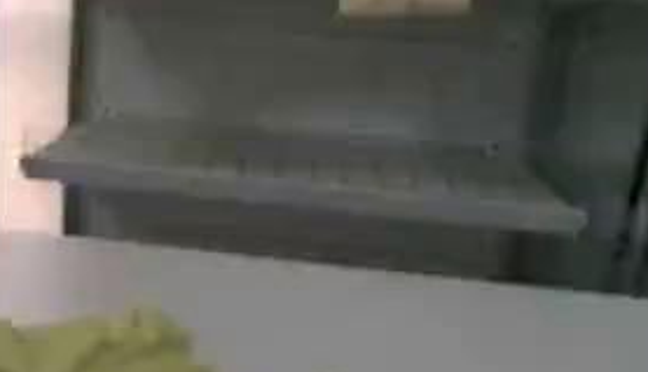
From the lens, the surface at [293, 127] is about 5.2 ft away.
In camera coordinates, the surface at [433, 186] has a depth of 4.3 ft.
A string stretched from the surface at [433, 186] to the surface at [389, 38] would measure 1.2 ft.
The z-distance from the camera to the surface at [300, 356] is 1.7 ft.
